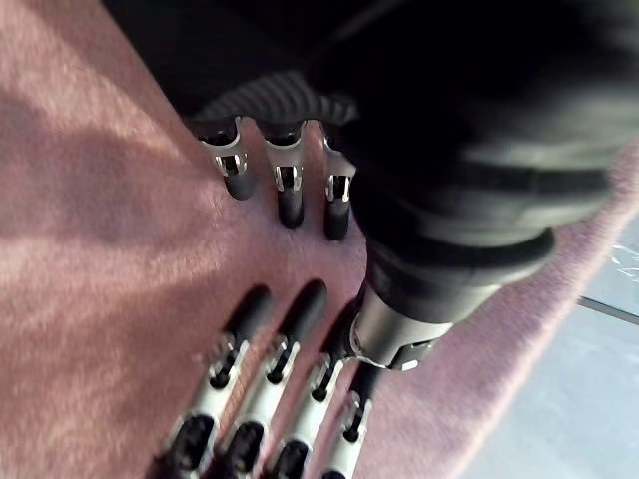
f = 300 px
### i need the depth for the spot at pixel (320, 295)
Approximately 14.1 cm

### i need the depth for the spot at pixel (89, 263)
Approximately 12.4 cm

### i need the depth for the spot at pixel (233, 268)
Approximately 15.1 cm

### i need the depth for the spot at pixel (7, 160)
Approximately 11.7 cm

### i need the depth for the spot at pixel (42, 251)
Approximately 11.7 cm

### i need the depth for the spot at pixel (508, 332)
Approximately 14.7 cm

